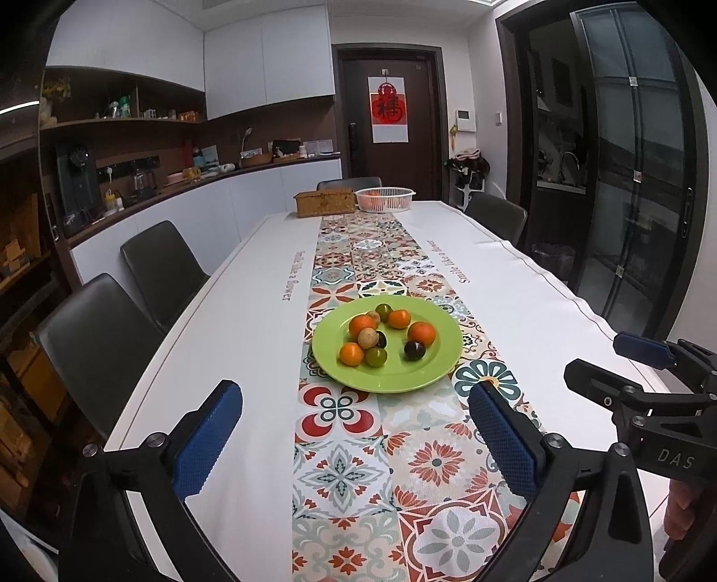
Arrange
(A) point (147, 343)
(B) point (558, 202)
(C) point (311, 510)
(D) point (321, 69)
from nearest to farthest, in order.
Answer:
(C) point (311, 510) < (A) point (147, 343) < (D) point (321, 69) < (B) point (558, 202)

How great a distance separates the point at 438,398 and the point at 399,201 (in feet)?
3.13

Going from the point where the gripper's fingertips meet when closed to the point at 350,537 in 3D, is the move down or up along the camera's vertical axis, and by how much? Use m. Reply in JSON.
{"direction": "down", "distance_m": 0.175}

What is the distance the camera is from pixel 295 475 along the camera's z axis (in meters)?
0.24

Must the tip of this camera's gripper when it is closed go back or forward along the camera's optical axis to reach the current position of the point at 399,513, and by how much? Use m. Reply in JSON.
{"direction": "forward", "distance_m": 0.068}

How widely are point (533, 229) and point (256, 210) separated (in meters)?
2.24

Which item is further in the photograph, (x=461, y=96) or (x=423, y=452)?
(x=461, y=96)

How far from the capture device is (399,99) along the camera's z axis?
78.31 inches

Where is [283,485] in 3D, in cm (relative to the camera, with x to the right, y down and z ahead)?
(-7.3, 18.5, 23.0)

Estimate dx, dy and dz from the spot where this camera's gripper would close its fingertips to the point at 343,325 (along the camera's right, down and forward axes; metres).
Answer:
(-0.019, -0.001, 0.308)

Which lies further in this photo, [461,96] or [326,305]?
[461,96]

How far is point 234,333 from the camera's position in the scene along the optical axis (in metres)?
0.46

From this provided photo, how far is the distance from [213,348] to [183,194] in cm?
126.2

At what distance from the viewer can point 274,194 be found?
1952mm

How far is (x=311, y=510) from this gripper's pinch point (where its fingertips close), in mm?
184

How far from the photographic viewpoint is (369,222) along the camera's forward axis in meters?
1.00

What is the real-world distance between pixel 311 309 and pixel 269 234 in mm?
584

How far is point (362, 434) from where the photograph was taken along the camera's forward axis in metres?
0.28

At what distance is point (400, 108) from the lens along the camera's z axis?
2.04 meters

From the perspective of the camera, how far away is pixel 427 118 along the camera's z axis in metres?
2.09

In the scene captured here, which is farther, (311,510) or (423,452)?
(423,452)

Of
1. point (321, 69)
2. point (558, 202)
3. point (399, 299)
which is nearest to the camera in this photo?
point (399, 299)

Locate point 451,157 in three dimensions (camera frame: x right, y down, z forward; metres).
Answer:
(0.858, -1.322, 2.118)

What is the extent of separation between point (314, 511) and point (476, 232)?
2.935 feet

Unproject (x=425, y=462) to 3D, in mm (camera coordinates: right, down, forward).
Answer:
(72, 163, 244)

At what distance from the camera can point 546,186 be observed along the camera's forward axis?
5.545 feet

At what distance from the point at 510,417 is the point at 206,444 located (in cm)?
10.4
